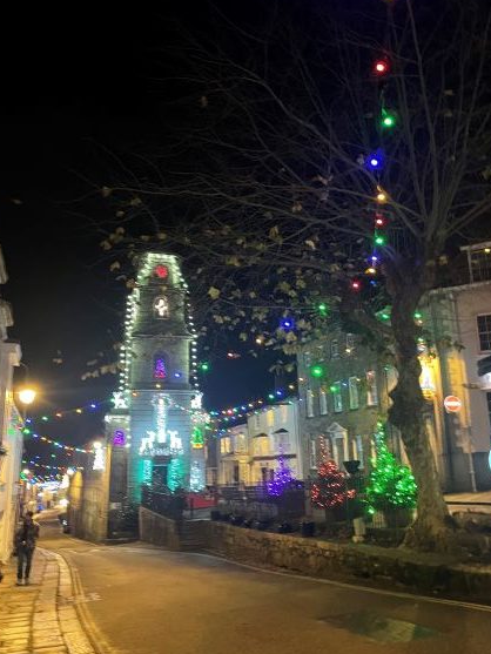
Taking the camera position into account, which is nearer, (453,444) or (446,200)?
(446,200)

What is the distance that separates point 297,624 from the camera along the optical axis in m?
8.27

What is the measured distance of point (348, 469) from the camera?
701 inches

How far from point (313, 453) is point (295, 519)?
18013mm

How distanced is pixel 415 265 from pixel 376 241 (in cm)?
136

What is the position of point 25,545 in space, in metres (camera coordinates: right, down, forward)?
(-5.31, 5.27, 14.24)

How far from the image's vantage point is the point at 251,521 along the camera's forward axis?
19619 mm

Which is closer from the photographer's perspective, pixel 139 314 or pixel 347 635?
pixel 347 635

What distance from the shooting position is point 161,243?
42.1 feet

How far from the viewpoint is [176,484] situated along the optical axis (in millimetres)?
40664

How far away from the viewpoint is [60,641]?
8.24 metres

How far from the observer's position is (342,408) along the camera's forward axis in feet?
122

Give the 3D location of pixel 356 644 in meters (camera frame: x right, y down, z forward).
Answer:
(1.34, 3.83, 7.02)

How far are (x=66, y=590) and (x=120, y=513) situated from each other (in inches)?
1073

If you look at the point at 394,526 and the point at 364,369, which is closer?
the point at 394,526

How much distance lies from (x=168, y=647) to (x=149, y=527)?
25153 millimetres

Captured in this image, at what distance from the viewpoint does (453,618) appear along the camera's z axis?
7997 mm

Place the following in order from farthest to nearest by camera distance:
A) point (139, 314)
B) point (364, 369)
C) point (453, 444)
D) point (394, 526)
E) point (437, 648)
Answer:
point (139, 314)
point (364, 369)
point (453, 444)
point (394, 526)
point (437, 648)

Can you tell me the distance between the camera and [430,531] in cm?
1185

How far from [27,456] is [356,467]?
6480cm

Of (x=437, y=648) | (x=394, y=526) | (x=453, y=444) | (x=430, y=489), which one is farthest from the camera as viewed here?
(x=453, y=444)

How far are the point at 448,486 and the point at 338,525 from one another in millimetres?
12533

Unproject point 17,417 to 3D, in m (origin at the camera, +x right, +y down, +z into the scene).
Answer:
(-8.51, 3.38, 22.09)
